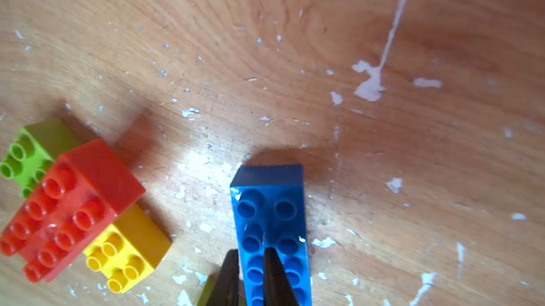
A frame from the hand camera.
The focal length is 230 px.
the blue lego brick at <270, 214> approach depth from the fingertips (inches): 0.4
jaw alignment to the blue lego brick at <270, 214> (inches; use signs: + is right and up): 0.3, 0.5
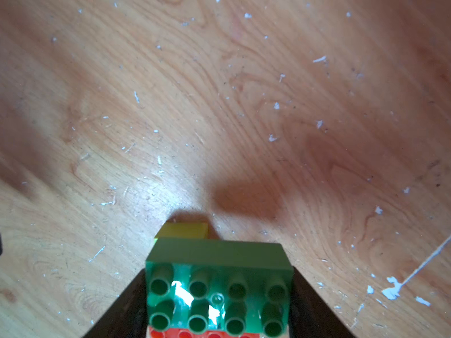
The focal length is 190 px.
jaw alignment to the dark green lego brick at <214, 253> (inches; use signs: + is right and up): -0.1, 0.8
